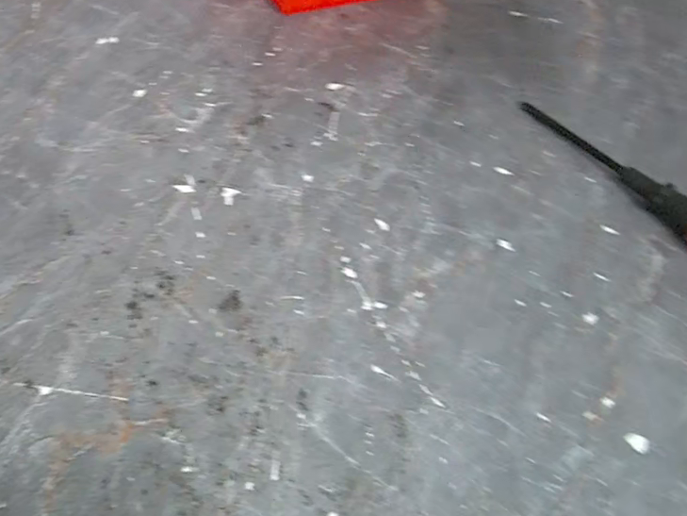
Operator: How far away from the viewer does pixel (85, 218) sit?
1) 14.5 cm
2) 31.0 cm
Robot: 2) 31.0 cm
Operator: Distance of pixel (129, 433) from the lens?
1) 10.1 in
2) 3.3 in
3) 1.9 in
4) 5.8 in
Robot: 1) 10.1 in
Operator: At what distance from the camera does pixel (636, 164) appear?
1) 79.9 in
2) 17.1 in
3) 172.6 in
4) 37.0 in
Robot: 2) 17.1 in
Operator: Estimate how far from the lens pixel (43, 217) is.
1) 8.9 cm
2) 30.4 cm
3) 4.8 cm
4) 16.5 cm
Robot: 2) 30.4 cm
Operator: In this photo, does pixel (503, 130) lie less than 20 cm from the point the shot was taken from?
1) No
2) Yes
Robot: 1) No
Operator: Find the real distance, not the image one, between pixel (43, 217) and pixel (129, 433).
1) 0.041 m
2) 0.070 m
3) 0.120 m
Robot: 3) 0.120 m
